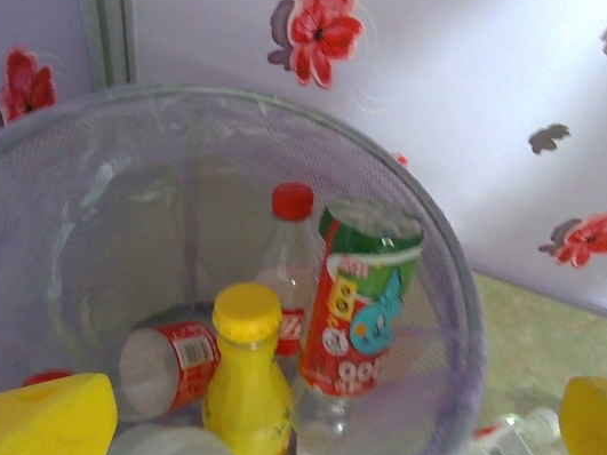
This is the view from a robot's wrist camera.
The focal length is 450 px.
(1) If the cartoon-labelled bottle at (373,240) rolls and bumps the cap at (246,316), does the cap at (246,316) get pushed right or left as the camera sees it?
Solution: left
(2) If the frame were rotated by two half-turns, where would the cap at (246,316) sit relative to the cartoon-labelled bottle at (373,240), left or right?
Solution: left
